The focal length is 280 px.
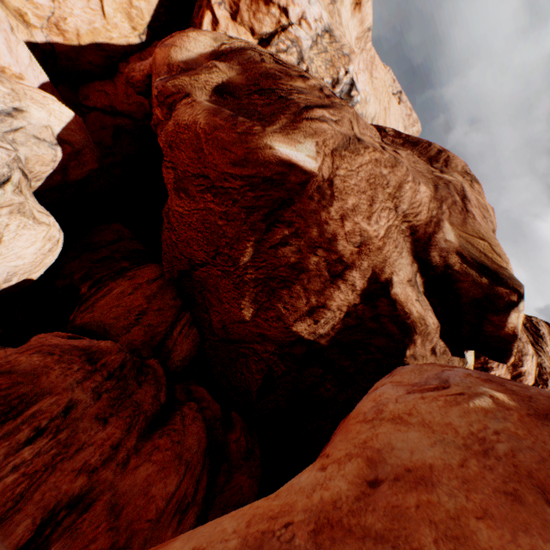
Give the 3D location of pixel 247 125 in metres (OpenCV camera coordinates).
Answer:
(-0.88, -4.86, 8.91)

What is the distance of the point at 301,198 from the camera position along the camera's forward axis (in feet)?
29.1

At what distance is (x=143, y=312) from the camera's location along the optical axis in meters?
13.9

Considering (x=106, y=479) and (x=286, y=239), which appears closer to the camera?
(x=106, y=479)

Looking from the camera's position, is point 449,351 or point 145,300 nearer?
point 449,351

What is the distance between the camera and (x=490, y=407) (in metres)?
5.40

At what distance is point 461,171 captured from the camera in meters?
16.0

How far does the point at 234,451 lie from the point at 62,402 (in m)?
5.49

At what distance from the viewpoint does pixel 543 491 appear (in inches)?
162

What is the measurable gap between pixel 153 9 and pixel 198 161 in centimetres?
2170

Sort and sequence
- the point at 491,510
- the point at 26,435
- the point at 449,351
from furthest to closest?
the point at 449,351, the point at 26,435, the point at 491,510

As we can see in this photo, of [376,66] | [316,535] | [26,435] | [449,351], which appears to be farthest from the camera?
[376,66]

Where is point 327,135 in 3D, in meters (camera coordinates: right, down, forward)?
(1.78, -4.69, 9.24)

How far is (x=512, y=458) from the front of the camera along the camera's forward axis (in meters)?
4.57

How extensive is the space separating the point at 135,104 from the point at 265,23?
12.3 metres

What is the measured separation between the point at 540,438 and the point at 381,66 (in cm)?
4954

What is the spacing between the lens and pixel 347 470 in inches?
172

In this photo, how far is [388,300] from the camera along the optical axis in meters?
9.83

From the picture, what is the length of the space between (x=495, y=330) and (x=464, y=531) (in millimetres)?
9367

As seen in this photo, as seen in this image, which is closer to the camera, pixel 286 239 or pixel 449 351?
pixel 286 239

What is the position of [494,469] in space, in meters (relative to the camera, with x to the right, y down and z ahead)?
(3.47, 3.08, 4.35)

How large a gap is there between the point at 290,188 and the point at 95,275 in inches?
464

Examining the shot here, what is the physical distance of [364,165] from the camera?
9219 millimetres
